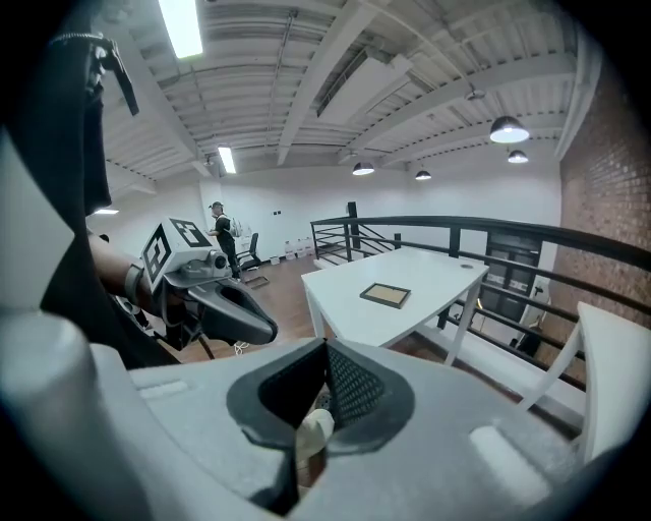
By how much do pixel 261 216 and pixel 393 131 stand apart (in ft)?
12.13

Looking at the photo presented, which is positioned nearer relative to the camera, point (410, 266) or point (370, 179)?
point (410, 266)

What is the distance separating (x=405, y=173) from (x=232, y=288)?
6431 millimetres

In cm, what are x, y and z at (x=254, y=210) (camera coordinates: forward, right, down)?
(355.8, -179.2, -132.3)

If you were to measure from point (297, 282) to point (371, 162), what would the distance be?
440.0cm

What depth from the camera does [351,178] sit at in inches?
166.09

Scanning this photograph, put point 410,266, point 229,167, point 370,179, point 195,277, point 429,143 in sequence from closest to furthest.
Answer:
point 195,277 < point 410,266 < point 229,167 < point 429,143 < point 370,179

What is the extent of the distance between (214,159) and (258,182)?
3.985 ft

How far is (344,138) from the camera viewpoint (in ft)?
10.19

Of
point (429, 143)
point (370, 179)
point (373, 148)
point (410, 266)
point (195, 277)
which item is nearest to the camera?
point (195, 277)

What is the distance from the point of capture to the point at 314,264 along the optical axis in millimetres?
3363

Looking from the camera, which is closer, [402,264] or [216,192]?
[402,264]

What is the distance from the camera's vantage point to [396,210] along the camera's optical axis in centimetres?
490.4

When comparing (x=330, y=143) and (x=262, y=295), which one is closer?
(x=262, y=295)

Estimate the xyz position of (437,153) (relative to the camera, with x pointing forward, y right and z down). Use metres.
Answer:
(3.454, 3.353, -3.302)

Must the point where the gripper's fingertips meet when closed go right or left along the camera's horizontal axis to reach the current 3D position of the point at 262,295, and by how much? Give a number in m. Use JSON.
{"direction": "left", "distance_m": 1.041}

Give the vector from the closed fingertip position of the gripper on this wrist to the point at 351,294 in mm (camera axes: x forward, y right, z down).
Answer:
(455, 100, 65)

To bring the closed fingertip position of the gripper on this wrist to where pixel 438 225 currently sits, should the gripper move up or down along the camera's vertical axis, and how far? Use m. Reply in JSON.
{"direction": "up", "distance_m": 0.304}

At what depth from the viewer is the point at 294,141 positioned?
116.43 inches

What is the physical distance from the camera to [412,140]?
3.07 metres

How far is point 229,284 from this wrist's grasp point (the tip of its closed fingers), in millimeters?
156

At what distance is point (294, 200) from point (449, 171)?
4.61 metres

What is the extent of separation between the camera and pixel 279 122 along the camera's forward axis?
209.9 cm

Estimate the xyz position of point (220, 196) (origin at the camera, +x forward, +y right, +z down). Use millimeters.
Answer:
(3121, -2550, -1588)

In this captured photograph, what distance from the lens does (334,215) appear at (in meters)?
4.25

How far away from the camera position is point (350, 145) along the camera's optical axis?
3.34 metres

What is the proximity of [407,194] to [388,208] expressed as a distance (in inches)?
44.01
